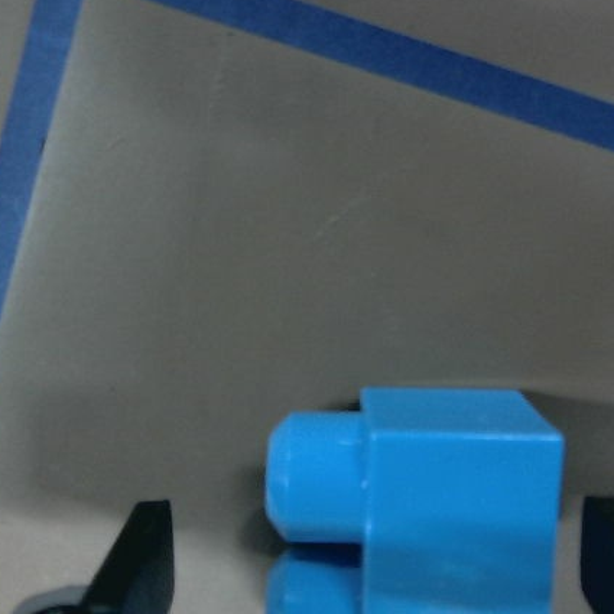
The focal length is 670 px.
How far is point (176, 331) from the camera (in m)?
0.156
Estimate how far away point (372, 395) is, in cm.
15.2
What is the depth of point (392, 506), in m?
0.128
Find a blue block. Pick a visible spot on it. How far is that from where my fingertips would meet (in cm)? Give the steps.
Where the fingertips would meet: at (380, 510), depth: about 16.0 cm
Blue block: at (438, 480), depth: about 12.8 cm
Ahead = object depth - fingertip depth = 12.8 - 16.0 = -3.2 cm
Right of the fingertips: about 0.8 cm
Down from the fingertips: about -1.7 cm
Total distance = sqrt(ahead^2 + right^2 + down^2) = sqrt((-3.2)^2 + 0.8^2 + (-1.7)^2) = 3.7 cm
